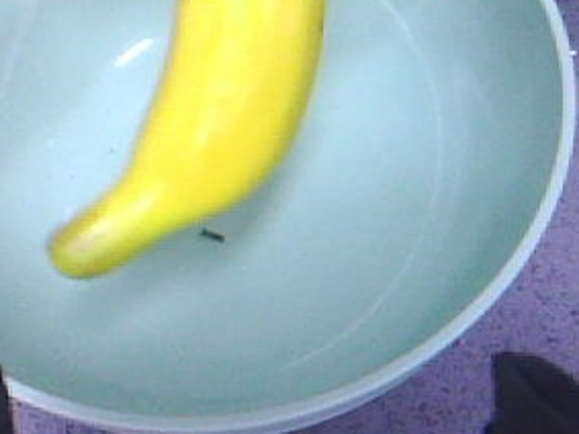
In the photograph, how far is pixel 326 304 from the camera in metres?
0.32

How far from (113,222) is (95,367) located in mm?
48

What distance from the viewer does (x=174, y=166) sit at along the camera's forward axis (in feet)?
0.85

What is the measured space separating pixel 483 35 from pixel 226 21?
0.289ft

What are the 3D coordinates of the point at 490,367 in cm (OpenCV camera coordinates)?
(6.4, 4.8, 32.6)

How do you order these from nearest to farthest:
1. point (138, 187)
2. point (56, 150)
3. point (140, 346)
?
point (138, 187) → point (140, 346) → point (56, 150)

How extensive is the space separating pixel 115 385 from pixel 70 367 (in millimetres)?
13

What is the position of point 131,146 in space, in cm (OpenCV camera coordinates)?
(-5.5, -2.5, 35.0)

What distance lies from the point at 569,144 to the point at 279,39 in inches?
3.00

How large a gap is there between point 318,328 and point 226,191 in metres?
0.07

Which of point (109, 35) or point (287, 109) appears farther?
point (109, 35)

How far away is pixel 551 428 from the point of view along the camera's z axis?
9.8cm

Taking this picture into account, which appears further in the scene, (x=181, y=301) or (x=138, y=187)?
(x=181, y=301)

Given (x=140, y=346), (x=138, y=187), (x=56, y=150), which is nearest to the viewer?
(x=138, y=187)

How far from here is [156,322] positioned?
31.0 centimetres

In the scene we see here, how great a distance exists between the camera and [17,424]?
1.042 ft

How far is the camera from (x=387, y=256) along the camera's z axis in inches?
12.62

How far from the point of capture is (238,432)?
0.758 ft

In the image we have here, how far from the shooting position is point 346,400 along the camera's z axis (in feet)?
0.74

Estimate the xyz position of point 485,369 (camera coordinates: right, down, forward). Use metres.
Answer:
(0.062, 0.048, 0.326)

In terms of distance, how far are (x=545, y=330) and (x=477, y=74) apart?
0.289ft

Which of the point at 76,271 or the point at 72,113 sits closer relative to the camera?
the point at 76,271

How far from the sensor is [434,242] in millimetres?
309
